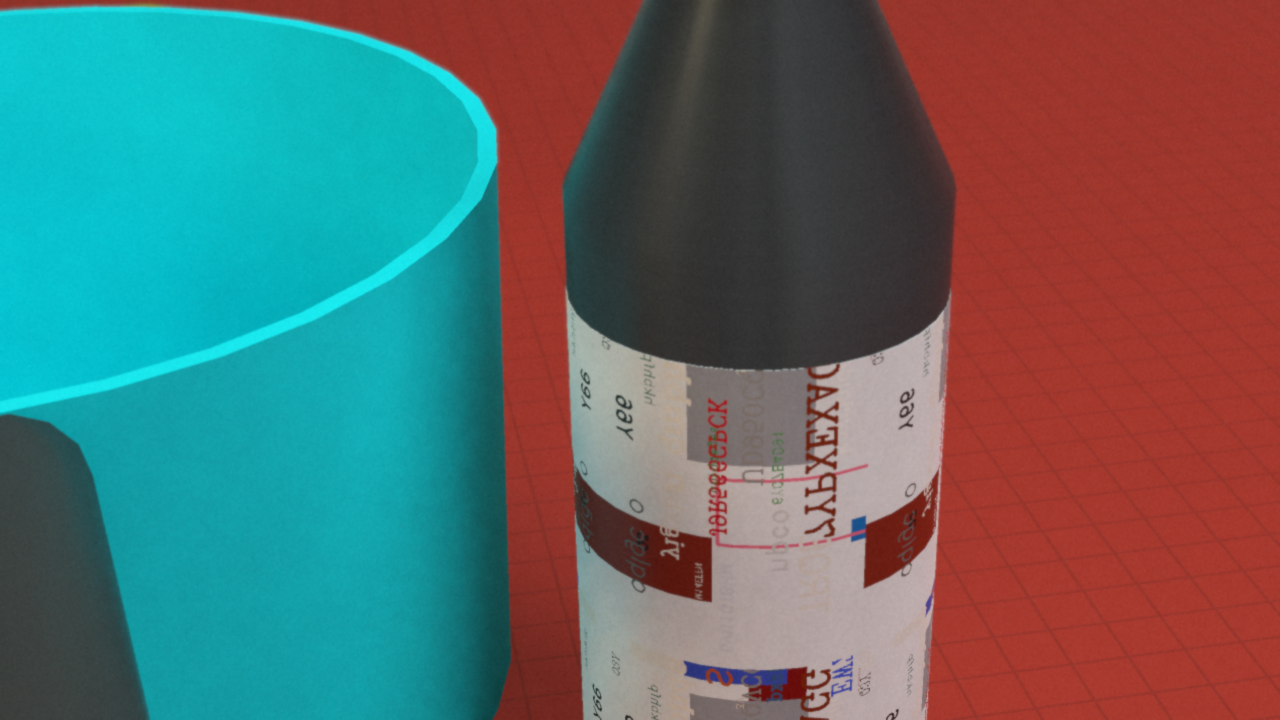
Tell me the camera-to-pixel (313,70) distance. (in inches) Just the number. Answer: 14.8
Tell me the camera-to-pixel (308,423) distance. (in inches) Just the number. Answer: 10.5
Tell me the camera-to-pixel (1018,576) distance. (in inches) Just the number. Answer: 14.7
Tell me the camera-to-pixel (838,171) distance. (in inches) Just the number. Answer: 9.8
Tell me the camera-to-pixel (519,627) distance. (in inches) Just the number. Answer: 14.3
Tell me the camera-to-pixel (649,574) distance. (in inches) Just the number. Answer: 10.8
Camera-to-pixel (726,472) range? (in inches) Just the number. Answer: 10.3
